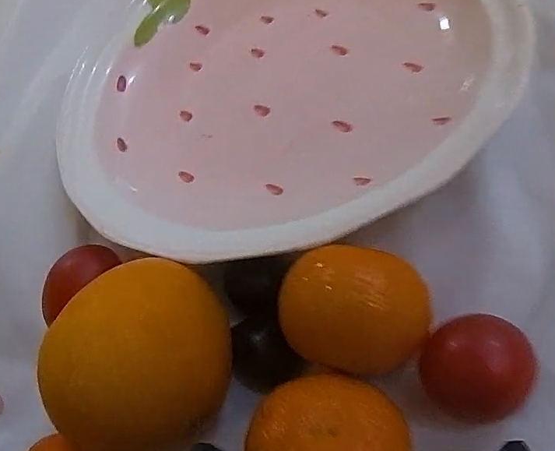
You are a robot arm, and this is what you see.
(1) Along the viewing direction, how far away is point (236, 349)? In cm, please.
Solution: 14.6
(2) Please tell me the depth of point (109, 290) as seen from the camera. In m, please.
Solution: 0.132
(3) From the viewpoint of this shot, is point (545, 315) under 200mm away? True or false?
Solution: true
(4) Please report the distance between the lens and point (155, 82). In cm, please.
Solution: 22.5
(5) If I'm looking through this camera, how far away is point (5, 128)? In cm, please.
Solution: 23.2
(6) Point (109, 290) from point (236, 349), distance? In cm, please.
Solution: 4.3
